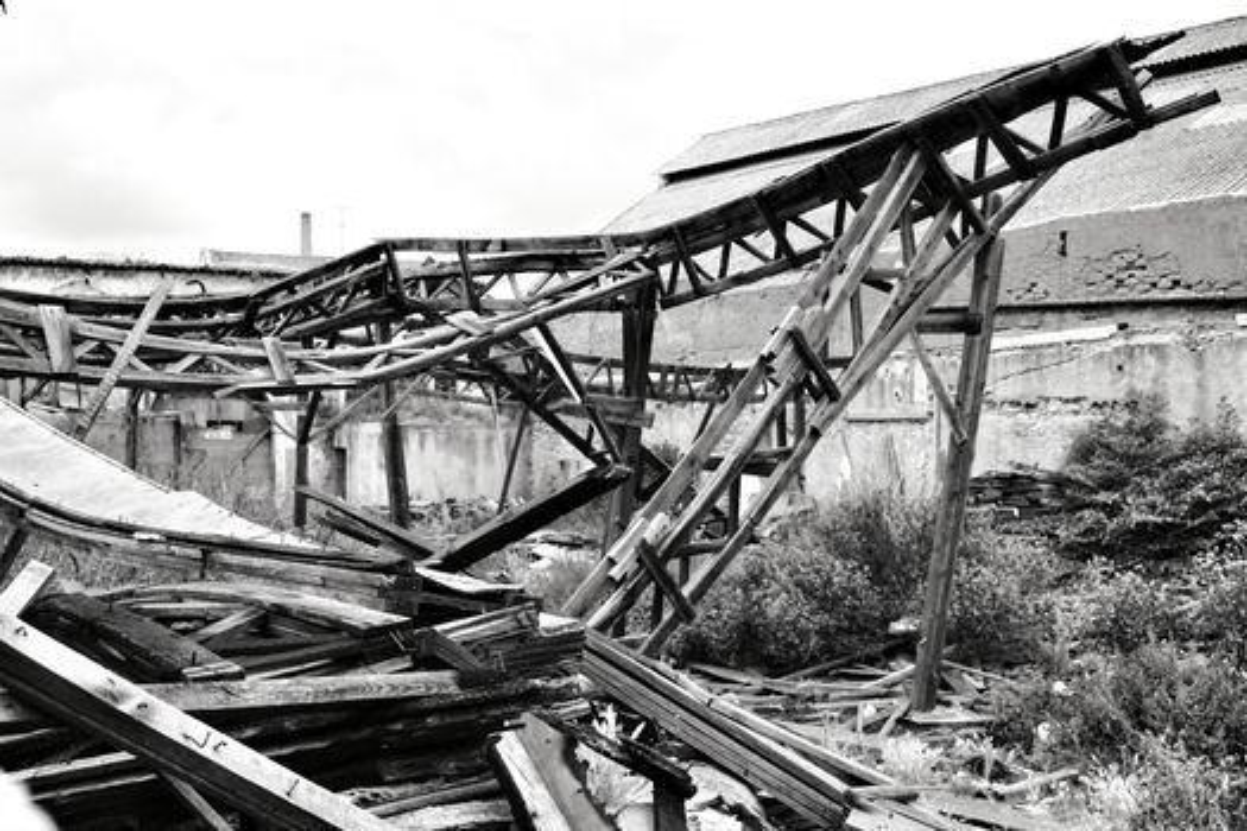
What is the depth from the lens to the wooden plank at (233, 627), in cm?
410.9
